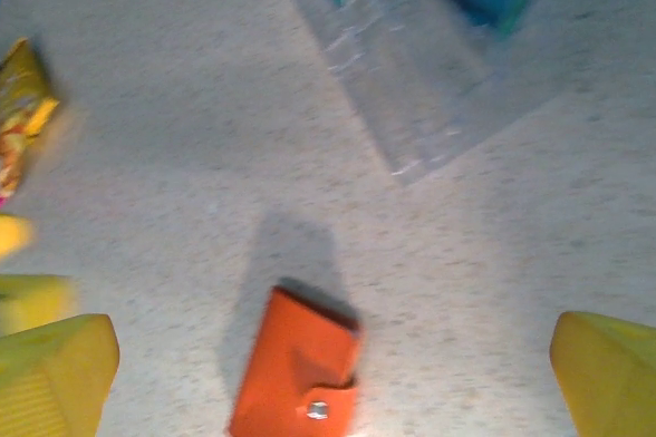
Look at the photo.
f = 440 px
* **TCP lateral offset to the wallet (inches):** left: 0.8
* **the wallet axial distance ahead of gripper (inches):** 4.5
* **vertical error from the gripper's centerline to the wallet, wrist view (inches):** down: 6.6
